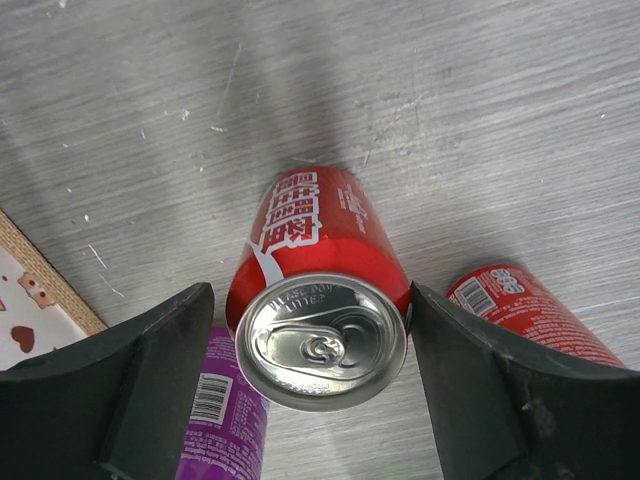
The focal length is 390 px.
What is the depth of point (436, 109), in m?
0.201
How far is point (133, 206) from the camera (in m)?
0.222
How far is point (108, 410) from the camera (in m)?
0.077
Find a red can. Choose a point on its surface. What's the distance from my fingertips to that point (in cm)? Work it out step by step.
Where the fingertips would meet: pixel (308, 291), depth ≈ 14.9 cm
Red can: pixel (318, 299), depth ≈ 11.1 cm
Ahead = object depth − fingertip depth = 11.1 − 14.9 = -3.8 cm
Right of the fingertips ≈ 0.3 cm
Down from the fingertips ≈ -0.2 cm
Total distance = √(ahead² + right² + down²) = √((-3.8)² + 0.3² + (-0.2)²) = 3.8 cm
